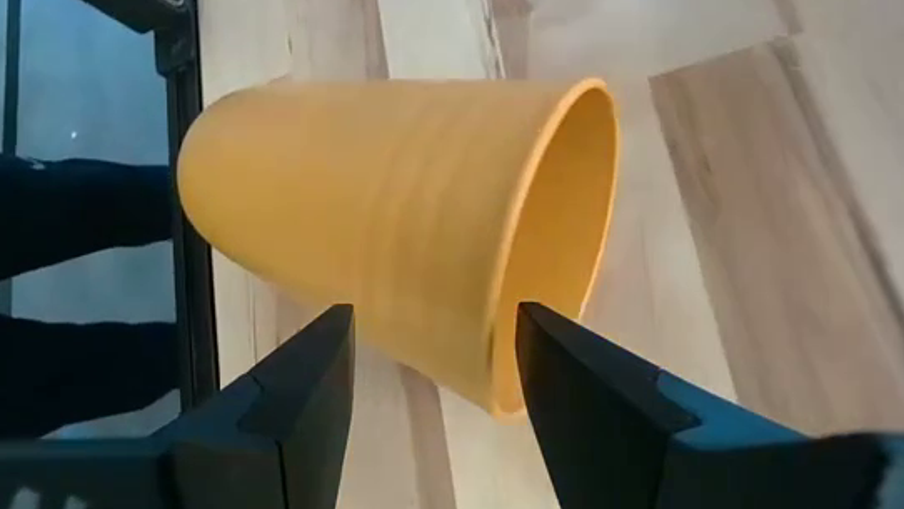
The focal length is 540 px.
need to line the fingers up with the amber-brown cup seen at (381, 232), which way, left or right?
left

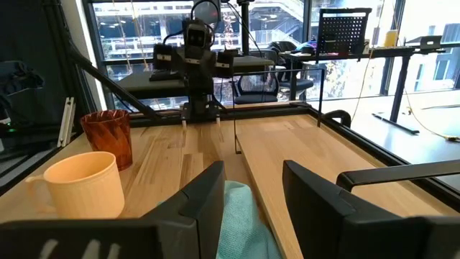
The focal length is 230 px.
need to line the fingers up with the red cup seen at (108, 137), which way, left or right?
left

